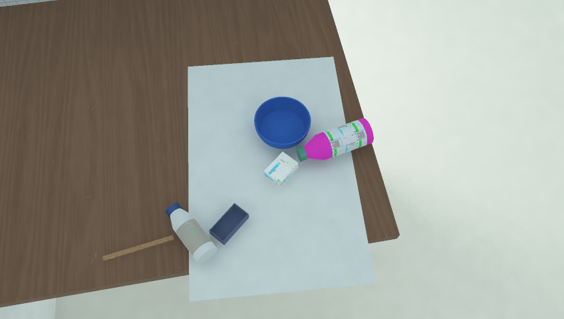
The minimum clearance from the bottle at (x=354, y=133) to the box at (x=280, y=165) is 0.5 cm.
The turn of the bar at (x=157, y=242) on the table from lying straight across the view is 18°.
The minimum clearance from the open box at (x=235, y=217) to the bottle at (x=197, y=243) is 0.8 cm.
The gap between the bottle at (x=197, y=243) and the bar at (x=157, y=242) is 1.2 cm.
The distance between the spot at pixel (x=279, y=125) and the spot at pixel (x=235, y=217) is 23.3 cm.
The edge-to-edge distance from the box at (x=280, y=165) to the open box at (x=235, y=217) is 9.0 cm.
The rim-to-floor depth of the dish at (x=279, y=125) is 3.6 cm.
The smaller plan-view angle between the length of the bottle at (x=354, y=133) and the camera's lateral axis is 22°.
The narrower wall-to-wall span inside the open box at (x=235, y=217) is 3.3 cm.
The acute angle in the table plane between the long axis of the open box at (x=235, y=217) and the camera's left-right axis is 51°.
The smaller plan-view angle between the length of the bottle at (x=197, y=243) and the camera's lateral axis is 51°.
